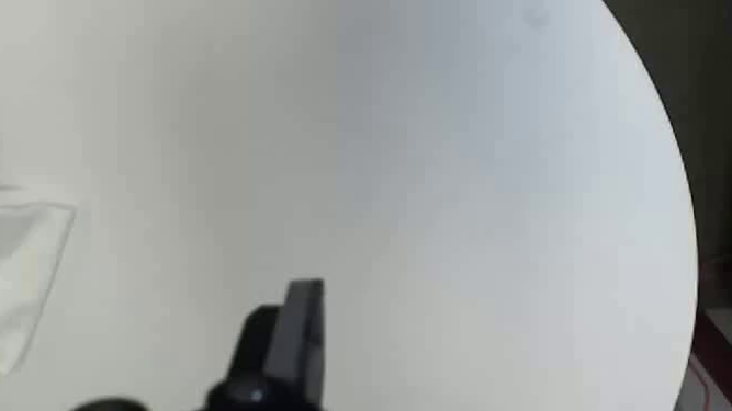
Q: what depth is the spot at column 717, row 200 at
No need to be exact.
A: 1.42 m
Q: How far does the camera sit from the spot at column 246, row 364? No need to be exact.
A: 0.13 m
Q: The spot at column 729, row 387 or the spot at column 667, row 406: which one is farther away from the camera?
A: the spot at column 729, row 387
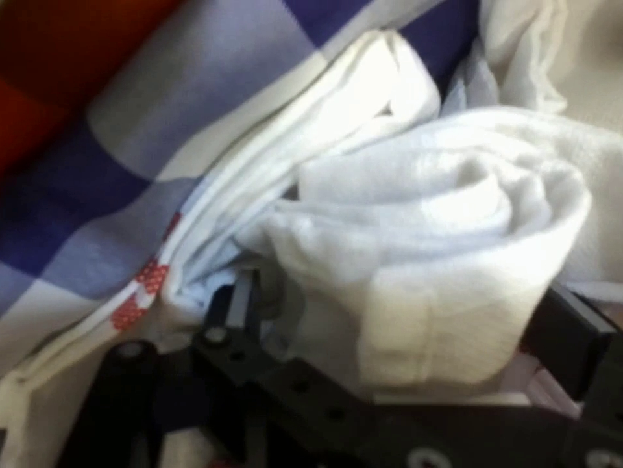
Q: what depth is the spot at column 178, row 184 at
No need to be exact.
A: 0.12 m
Q: How far does the camera sit from the white rolled towel at pixel column 465, row 273? No need to be exact.
A: 0.11 m
Q: The spot at column 285, row 372 or the spot at column 418, row 339: which one is farther away from the camera?
A: the spot at column 418, row 339
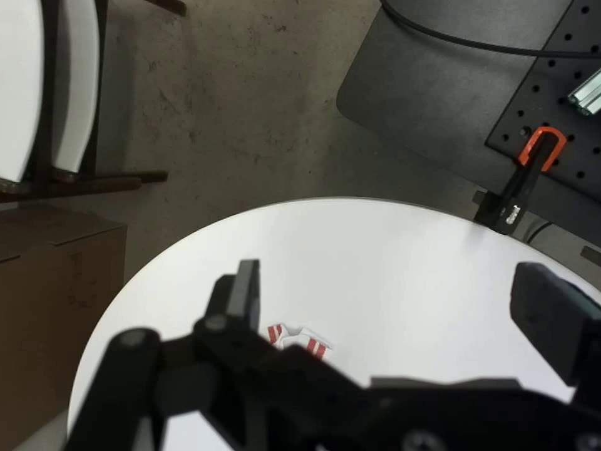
Q: what depth is the black clamp at pixel column 504, row 210 at
No need to be exact.
A: 0.47 m
Q: How far does the camera sit from the spot at column 107, row 433? No need to be exact.
A: 0.08 m
Q: The spot at column 210, row 376 or the spot at column 144, row 315: which one is farther away from the camera?
A: the spot at column 144, row 315
